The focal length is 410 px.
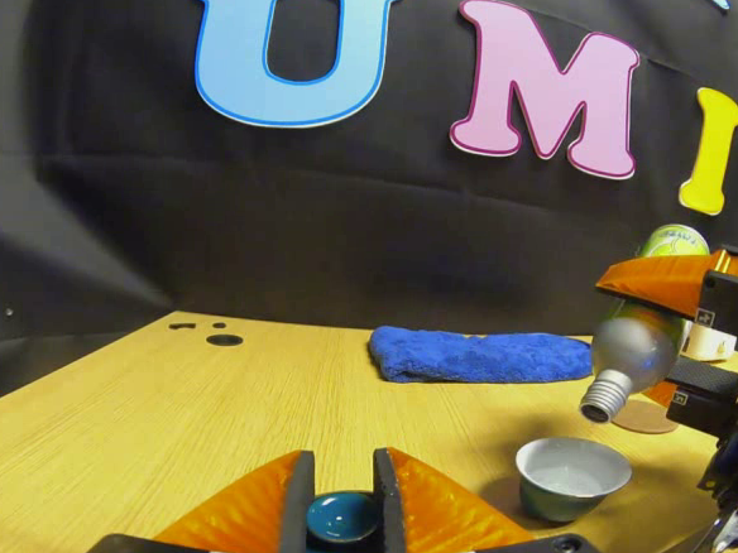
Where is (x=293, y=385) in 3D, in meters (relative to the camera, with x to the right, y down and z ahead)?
(-0.085, 0.144, 0.442)

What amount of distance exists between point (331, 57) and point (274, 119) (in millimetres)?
145

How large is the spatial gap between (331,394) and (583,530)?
31.0 centimetres

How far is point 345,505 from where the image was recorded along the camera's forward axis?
0.335 ft

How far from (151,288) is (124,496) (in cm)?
54.1

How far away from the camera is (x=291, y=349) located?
58.2 cm

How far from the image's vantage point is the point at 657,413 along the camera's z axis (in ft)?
1.203

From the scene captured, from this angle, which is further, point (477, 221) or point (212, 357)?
point (477, 221)

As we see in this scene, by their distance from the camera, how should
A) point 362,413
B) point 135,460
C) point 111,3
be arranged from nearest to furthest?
point 135,460
point 362,413
point 111,3

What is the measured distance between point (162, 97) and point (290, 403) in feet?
1.782

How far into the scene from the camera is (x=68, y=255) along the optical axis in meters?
0.548

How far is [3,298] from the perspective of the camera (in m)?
0.465

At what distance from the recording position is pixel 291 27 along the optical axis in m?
0.505

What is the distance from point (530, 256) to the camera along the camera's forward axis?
674mm

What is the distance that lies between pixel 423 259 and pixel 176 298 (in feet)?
1.466

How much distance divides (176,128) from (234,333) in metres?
0.391

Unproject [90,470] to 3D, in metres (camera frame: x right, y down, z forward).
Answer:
(-0.189, 0.155, 0.196)

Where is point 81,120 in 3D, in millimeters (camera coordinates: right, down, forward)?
(-478, -296, 495)

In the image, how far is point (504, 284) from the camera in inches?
27.06

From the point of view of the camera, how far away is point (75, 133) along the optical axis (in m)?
0.499

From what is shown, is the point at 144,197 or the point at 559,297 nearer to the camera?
the point at 144,197

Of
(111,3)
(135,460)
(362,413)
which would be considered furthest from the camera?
(111,3)

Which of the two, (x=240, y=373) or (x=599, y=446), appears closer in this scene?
(x=599, y=446)
